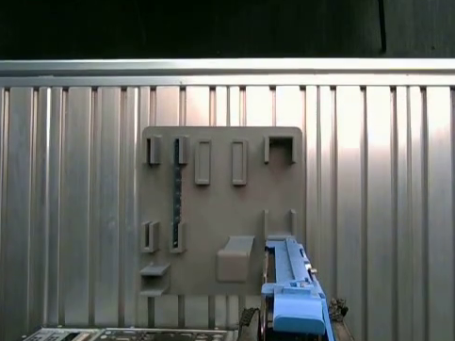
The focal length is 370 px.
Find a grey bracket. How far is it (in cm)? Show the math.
Position in the image: (229, 198)
Edges: (221, 127), (221, 294)
Size in pixels = 294 − 127 = 167 px
Physical size ≈ 21.4 cm
Depth = focal length × physical size / size in pixels = 370 × 21.4 / 167 = 47.4 cm
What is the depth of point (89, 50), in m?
1.319
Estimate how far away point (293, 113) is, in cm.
49.1
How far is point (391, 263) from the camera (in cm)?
48.3
